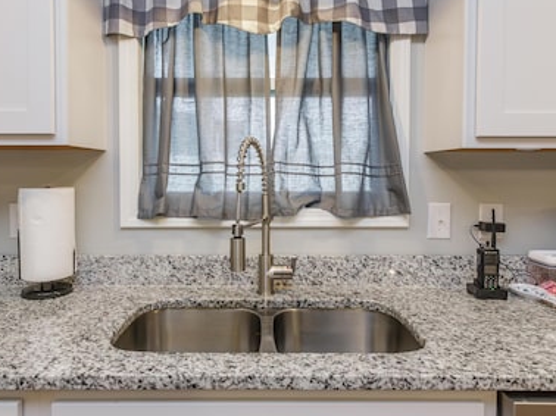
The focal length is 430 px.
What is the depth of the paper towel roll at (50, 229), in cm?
125.1
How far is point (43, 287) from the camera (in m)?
1.339
